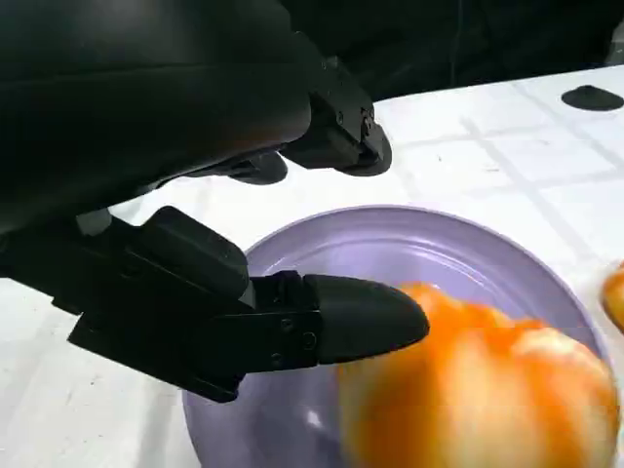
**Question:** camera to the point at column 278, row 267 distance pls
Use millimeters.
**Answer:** 246

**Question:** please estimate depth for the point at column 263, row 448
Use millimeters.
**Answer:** 171

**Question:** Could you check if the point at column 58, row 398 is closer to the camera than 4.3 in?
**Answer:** No.

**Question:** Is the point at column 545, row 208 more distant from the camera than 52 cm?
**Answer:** No.

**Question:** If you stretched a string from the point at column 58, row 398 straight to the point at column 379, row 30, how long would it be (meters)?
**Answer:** 0.640

